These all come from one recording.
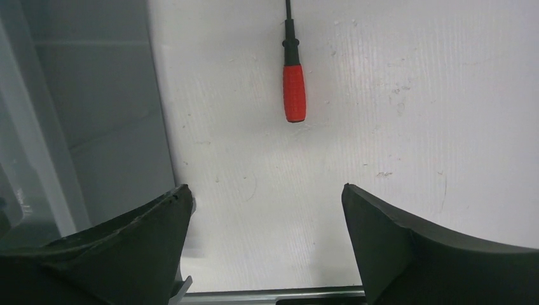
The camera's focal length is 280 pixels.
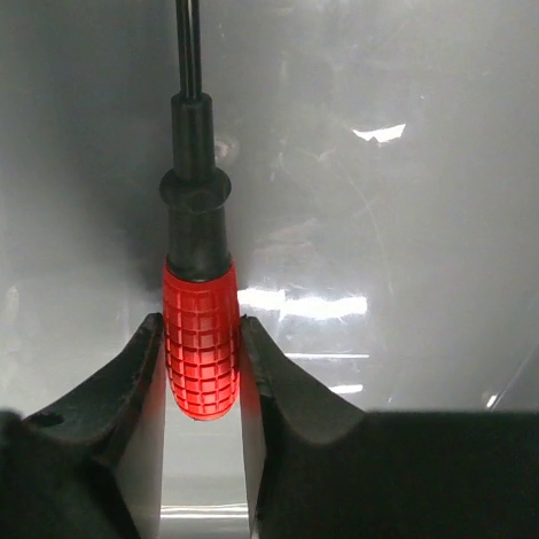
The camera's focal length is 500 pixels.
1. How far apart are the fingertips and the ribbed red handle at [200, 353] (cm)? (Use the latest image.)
1.2 cm.
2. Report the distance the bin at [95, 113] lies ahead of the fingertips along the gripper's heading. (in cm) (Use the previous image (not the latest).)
6.9 cm.
